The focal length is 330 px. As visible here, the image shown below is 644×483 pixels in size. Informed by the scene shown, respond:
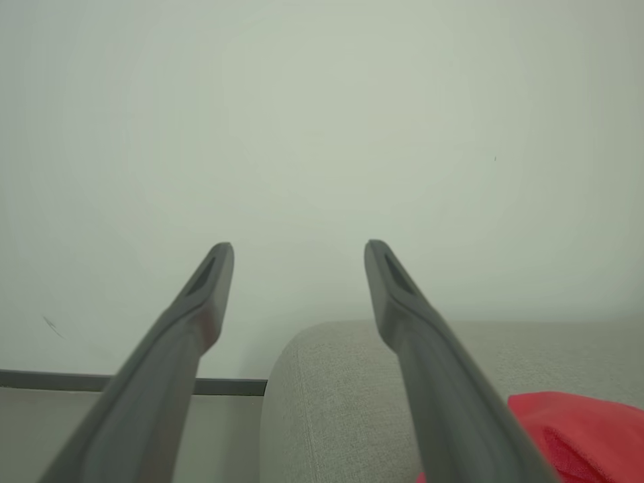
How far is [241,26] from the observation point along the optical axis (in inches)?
21.15

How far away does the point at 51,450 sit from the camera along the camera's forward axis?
54.3 centimetres

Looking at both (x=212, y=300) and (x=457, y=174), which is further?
(x=457, y=174)

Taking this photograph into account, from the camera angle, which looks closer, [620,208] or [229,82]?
[229,82]

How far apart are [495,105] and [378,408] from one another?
55.0 cm

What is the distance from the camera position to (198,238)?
2.132ft

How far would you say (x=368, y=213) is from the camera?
67.7cm

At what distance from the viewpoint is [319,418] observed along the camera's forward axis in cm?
36.2

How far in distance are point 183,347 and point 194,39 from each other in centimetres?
60.0

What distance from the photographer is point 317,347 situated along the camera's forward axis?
0.471m

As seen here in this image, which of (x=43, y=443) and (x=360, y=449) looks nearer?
(x=360, y=449)

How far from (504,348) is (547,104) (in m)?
0.438

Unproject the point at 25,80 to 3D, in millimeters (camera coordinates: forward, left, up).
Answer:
(511, 493, 271)

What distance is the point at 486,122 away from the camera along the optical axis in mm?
639

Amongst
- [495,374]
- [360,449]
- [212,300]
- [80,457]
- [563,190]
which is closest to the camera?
[80,457]

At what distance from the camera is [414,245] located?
716 millimetres

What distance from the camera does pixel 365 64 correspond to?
58.0 centimetres

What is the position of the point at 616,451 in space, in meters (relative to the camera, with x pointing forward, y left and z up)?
(0.177, -0.154, -0.109)

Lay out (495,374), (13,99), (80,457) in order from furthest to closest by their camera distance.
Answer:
(13,99) > (495,374) > (80,457)

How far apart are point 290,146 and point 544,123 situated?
456 millimetres

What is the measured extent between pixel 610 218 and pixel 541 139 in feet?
0.828

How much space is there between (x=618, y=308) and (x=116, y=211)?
1140 mm

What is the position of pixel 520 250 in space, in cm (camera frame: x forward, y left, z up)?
(74.6, -41.3, -2.1)
